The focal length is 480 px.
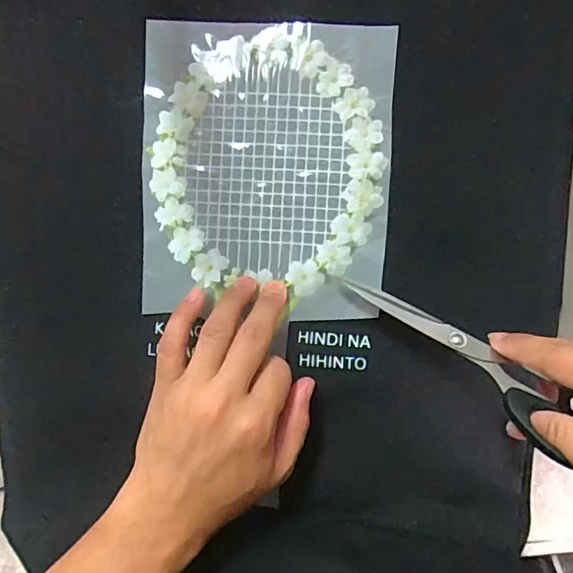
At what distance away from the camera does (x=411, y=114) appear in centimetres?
31.9

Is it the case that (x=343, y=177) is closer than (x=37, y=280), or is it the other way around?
(x=343, y=177)

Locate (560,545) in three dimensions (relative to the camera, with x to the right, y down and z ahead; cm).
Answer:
(19.7, 18.6, 34.6)

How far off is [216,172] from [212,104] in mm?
46

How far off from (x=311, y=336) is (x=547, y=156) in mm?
193

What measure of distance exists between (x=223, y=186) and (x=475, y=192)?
0.17 meters

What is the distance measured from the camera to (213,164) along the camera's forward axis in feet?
1.07

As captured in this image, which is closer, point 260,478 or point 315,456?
point 260,478

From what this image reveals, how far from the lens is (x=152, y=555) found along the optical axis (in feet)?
0.89

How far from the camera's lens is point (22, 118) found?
1.128 feet

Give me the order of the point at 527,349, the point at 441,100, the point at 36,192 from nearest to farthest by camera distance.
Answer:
the point at 527,349
the point at 441,100
the point at 36,192

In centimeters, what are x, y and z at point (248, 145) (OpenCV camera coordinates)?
(-2.6, -9.6, 32.6)

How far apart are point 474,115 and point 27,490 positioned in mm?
413

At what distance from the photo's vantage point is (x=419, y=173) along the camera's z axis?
32.2 centimetres

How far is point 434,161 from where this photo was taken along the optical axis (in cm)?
32.1

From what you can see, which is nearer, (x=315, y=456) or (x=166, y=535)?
(x=166, y=535)

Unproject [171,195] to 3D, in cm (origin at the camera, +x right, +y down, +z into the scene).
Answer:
(-7.9, -6.3, 33.1)

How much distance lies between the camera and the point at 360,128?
0.32 m

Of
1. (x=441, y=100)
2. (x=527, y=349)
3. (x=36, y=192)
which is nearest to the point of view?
(x=527, y=349)

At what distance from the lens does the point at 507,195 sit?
1.036ft

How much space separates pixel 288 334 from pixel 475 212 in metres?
0.15

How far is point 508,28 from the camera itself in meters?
0.30
